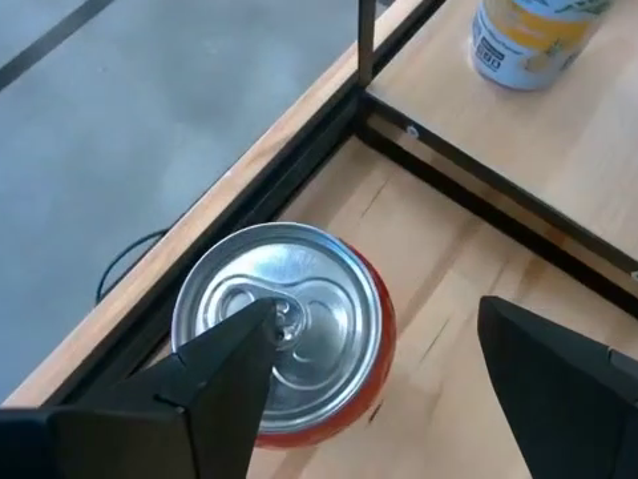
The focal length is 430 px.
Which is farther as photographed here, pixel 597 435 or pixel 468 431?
pixel 468 431

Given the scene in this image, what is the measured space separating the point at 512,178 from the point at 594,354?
15.1 cm

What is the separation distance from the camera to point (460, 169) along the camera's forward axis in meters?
0.232

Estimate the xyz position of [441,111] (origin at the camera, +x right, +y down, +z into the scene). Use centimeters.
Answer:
(6.3, -6.6, 21.9)

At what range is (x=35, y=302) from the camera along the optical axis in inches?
44.76

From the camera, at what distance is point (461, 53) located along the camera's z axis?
23.0 centimetres

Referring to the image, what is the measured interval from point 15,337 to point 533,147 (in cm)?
128.3

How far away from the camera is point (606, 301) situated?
22.5 cm

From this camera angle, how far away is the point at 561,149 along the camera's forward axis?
0.208 metres

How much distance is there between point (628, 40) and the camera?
0.229 metres

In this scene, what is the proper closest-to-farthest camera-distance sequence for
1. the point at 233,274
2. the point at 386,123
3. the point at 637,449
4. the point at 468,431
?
the point at 637,449 → the point at 233,274 → the point at 468,431 → the point at 386,123

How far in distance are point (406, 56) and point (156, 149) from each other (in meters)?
1.170

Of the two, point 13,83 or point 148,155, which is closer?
point 148,155

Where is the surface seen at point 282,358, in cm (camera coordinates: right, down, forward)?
(-0.9, 3.1, 11.1)

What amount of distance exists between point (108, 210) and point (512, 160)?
1.211 metres

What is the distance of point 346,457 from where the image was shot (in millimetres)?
208

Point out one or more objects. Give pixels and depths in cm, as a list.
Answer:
- red can [293,341]: 11.1 cm

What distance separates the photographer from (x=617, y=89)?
0.719ft
